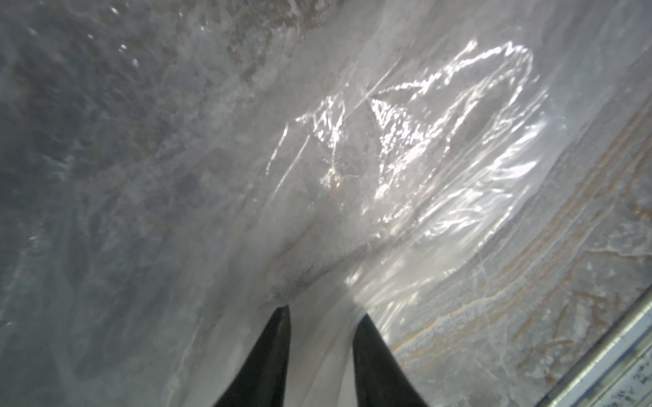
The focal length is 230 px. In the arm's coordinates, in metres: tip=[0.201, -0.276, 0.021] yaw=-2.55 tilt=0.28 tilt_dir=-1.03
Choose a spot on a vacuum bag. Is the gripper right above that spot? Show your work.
Vacuum bag: pixel (406, 152)
Spot straight below the gripper: (322, 305)
Error right in the picture: about 0.035 m
Error up in the picture: about 0.066 m
Picture right, in the arm's axes = (cos(yaw), sin(yaw)) = (cos(-2.55), sin(-2.55)) = (-0.830, -0.558)
Picture up, in the arm's axes = (-sin(yaw), cos(yaw)) = (0.558, -0.830)
Move = error right * picture right + error up * picture up = 0.035 * (-0.830, -0.558) + 0.066 * (0.558, -0.830) = (0.008, -0.074) m
New position = tip + move = (0.201, -0.276) + (0.008, -0.074) = (0.209, -0.350) m
Distance to move = sqrt(0.008^2 + (-0.074)^2) = 0.074 m
Lined up (within 0.02 m)? 0.074 >= 0.02, so no
